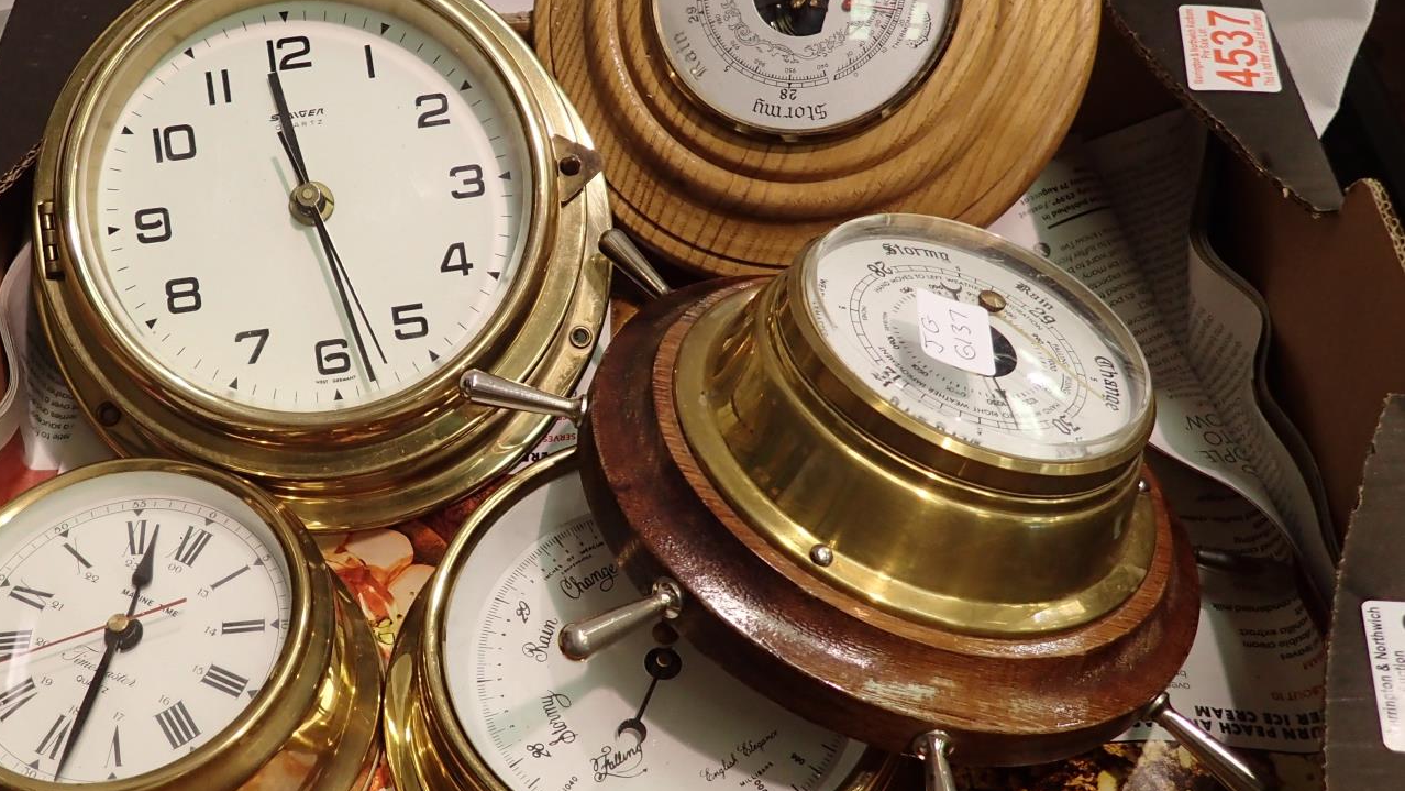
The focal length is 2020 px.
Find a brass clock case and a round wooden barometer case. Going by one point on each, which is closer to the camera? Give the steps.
Brass clock case: pixel (391, 426), depth ~ 60.4 cm
Round wooden barometer case: pixel (903, 492), depth ~ 51.1 cm
Comparison: 51.1 < 60.4
Closer to the camera: round wooden barometer case
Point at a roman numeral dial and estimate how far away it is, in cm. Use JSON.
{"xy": [112, 625], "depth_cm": 54.7}
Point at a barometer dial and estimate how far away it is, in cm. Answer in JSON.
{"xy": [976, 338], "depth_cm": 52.9}
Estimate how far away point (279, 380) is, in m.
0.604
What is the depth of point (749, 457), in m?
0.532
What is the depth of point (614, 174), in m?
0.651
